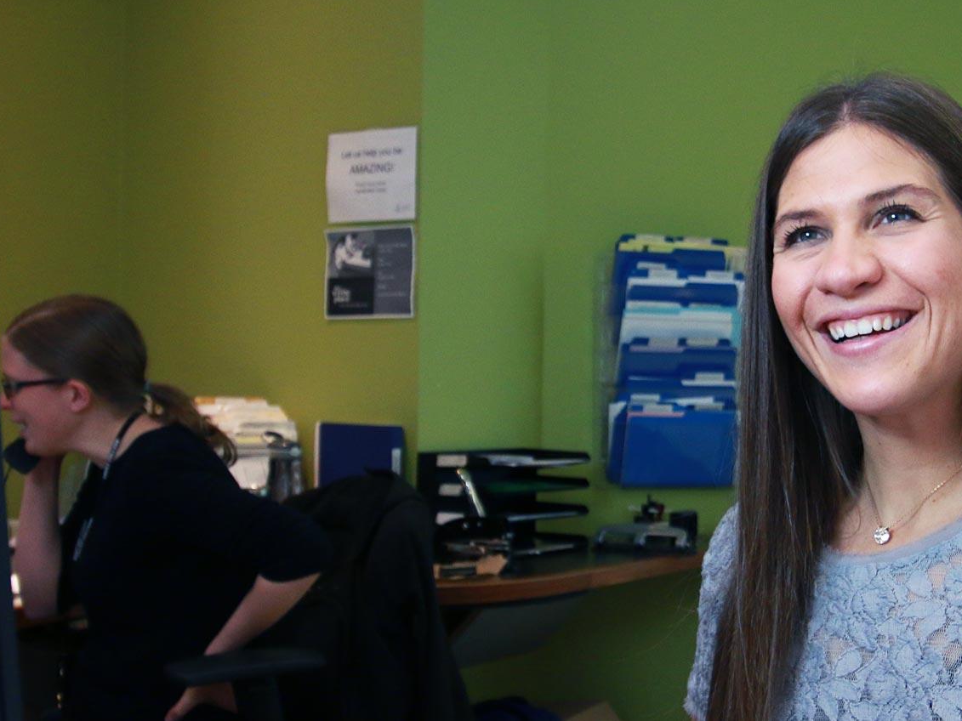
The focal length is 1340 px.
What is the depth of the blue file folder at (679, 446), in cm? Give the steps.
Endpoints: (607, 445), (735, 452)
Physical size ≈ 35.8 cm
Size in the image = √((735 - 607)² + (452 - 445)²) = 128 px
Depth = focal length · physical size / size in the image = 1340 · 35.8 / 128 = 374.8 cm
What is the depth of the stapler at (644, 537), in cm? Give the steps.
Endpoints: (593, 538), (693, 539)
Physical size ≈ 25.9 cm
Size in the image = √((693 - 593)² + (539 - 538)²) = 100 px
Depth = focal length · physical size / size in the image = 1340 · 25.9 / 100 = 347.1 cm
